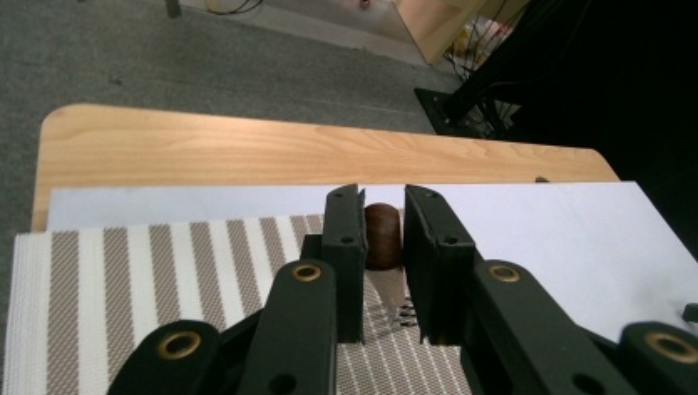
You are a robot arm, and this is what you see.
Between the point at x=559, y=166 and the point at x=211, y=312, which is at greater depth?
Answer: the point at x=559, y=166
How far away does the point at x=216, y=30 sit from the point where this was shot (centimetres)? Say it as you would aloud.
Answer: one hundred forty centimetres
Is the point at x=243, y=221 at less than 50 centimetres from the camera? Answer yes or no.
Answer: yes
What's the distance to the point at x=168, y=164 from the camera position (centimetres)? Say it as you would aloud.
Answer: twenty-seven centimetres
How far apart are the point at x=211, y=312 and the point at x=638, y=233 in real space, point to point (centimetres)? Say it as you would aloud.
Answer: fifty-eight centimetres
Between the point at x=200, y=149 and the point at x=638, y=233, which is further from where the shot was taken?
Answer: the point at x=638, y=233
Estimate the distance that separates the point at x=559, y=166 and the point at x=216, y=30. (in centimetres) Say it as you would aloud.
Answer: one hundred thirty-three centimetres
